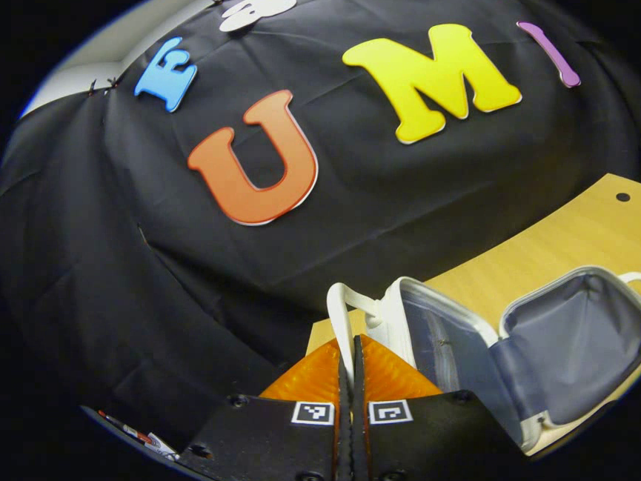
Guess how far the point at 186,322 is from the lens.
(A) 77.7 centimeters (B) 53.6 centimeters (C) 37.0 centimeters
B
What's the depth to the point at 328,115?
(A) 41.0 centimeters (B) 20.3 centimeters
A
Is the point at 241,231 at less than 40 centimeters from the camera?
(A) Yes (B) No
B
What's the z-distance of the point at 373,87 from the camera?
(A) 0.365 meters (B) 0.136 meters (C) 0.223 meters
A
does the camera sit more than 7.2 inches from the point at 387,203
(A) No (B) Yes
B
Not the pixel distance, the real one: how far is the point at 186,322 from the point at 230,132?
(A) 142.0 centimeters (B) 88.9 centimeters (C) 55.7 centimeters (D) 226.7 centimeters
C
